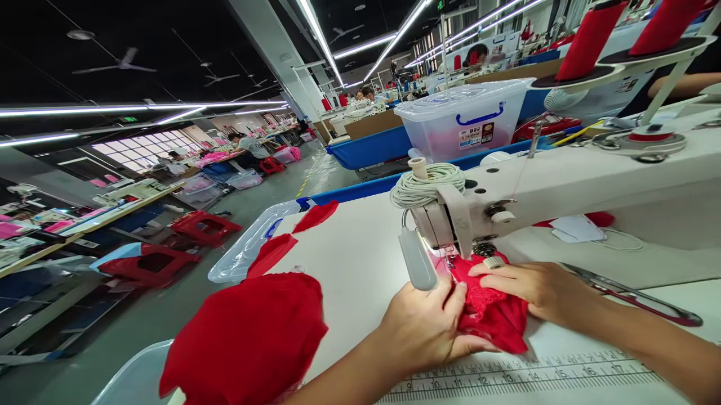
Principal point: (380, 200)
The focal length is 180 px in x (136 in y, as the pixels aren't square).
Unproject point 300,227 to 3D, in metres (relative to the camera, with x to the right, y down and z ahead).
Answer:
(-0.247, 0.110, 0.550)

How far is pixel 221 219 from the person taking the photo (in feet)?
8.485

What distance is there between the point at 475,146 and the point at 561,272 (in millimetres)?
727

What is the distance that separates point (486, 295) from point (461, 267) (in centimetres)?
7.9

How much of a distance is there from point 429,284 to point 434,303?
9.0 centimetres

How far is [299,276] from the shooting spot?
0.354 m

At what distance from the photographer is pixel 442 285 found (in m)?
0.249

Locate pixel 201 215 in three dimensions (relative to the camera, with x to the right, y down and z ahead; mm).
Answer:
(-2240, 243, 2236)

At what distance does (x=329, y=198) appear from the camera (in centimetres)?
74.7

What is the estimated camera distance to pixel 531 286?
19.7 cm

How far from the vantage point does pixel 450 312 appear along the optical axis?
8.61 inches

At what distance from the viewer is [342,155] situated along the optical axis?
157.4 centimetres

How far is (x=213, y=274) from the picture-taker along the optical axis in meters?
0.686

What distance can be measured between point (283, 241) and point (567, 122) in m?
2.280

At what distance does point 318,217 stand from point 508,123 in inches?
34.03

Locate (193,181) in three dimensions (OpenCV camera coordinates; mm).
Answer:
(-5229, -738, 5012)

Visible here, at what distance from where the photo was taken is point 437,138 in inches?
29.01
